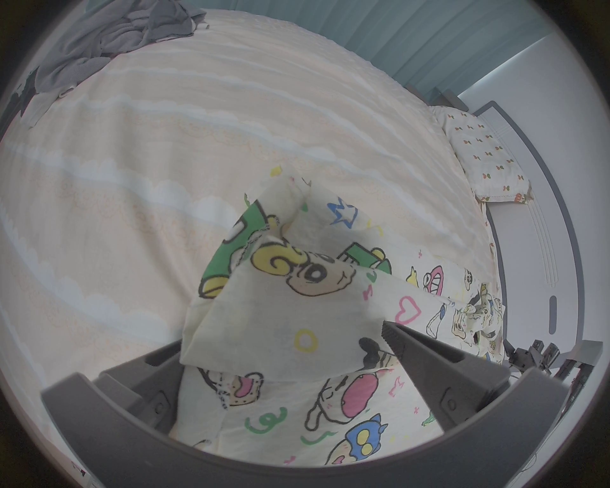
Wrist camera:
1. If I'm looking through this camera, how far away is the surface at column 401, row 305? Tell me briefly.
That's 3.7 inches.
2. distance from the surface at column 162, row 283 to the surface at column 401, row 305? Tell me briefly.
Somewhere around 5.4 inches.
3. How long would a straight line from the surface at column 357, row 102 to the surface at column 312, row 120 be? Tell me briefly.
approx 5.6 inches
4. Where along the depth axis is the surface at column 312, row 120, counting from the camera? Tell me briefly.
That's 5.6 inches.
